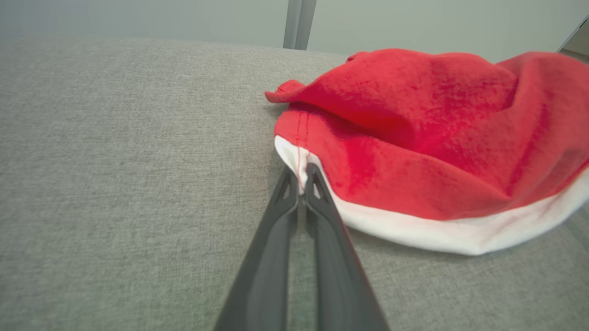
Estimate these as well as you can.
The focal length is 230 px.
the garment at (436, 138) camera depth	14.1 cm
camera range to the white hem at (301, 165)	11.6 cm
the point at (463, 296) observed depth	10.0 cm
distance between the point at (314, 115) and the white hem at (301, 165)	5.2 cm
